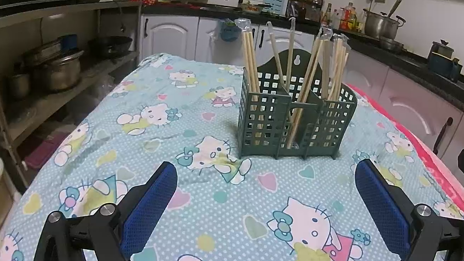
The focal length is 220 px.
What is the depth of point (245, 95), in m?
0.30
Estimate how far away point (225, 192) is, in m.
0.25
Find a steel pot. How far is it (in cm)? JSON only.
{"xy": [378, 26], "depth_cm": 113.5}
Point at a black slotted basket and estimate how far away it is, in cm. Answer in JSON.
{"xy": [264, 123], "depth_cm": 31.5}
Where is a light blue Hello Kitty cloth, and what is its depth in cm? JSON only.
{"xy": [254, 240], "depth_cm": 19.8}
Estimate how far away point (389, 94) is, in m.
0.76
